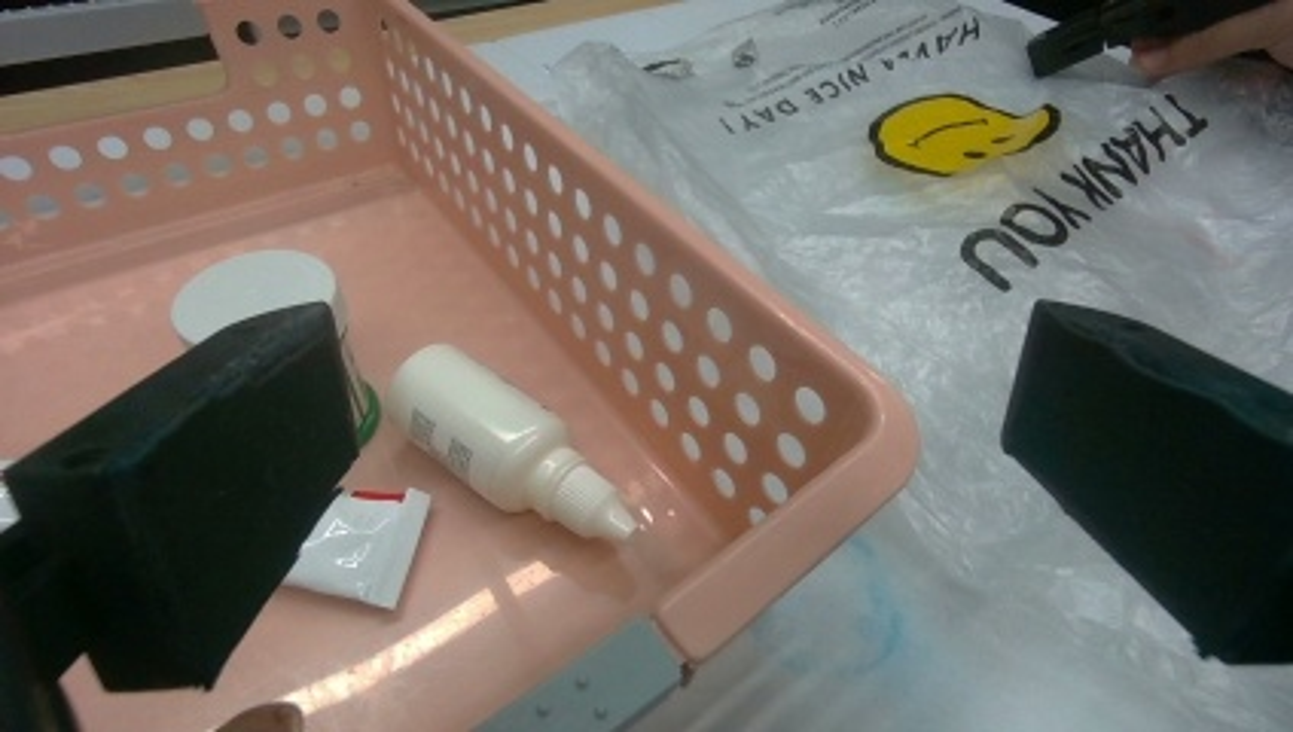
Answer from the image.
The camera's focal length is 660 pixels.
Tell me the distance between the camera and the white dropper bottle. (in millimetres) 179 millimeters
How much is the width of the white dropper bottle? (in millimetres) 30 millimeters
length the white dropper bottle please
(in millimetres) 83 millimeters
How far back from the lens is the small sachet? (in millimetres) 177 millimeters
